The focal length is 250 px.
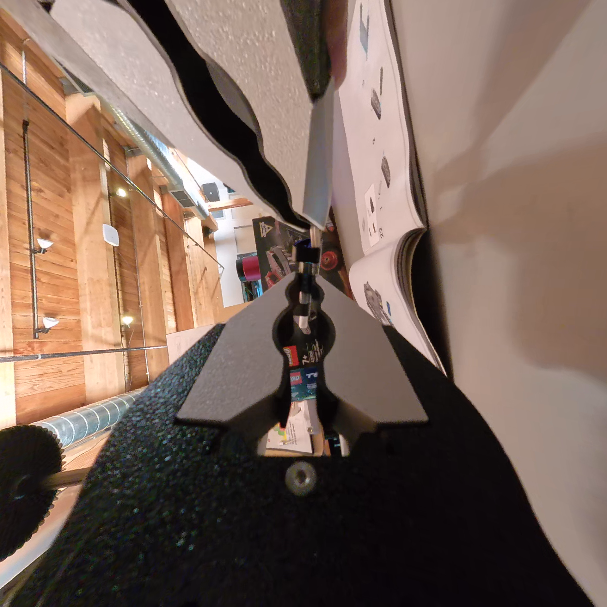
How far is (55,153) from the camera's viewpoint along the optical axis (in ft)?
10.559

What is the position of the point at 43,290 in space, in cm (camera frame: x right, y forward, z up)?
(-282.6, 276.8, 14.6)

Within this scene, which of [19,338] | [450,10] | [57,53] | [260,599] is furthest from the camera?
[19,338]

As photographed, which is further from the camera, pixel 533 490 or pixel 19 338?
pixel 19 338

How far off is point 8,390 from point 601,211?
3.111 metres

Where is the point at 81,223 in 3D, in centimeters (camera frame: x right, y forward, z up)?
(-288.9, 330.8, 103.3)

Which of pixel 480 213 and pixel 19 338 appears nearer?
pixel 480 213

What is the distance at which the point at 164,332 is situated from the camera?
176.50 inches

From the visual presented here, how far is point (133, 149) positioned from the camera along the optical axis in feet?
15.812

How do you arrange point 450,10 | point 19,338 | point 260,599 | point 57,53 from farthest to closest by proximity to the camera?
point 19,338
point 450,10
point 57,53
point 260,599

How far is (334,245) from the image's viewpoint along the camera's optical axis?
42.7cm

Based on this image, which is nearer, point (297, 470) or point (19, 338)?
point (297, 470)

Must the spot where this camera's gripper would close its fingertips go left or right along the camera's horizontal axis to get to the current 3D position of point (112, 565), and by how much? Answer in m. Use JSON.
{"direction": "left", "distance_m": 0.030}

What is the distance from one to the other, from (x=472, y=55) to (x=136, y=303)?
511.7 centimetres

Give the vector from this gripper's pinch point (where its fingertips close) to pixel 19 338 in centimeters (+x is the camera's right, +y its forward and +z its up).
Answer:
(-273.0, 229.2, -34.7)

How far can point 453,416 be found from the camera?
6.5cm

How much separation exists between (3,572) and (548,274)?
2298mm

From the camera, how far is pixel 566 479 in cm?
9.8

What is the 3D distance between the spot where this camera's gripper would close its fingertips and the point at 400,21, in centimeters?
16.6

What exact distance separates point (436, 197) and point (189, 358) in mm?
153

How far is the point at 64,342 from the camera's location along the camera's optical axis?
290.3 cm

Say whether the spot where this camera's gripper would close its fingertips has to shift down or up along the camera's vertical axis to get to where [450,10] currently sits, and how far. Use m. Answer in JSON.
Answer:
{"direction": "up", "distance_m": 0.116}

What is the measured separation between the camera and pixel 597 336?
8.0 cm

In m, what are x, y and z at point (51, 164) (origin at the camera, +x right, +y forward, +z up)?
(-3.090, 3.125, 1.701)

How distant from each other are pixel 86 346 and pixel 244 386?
4064mm

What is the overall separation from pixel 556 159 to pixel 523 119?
0.070 feet

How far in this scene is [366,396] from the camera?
7.0cm
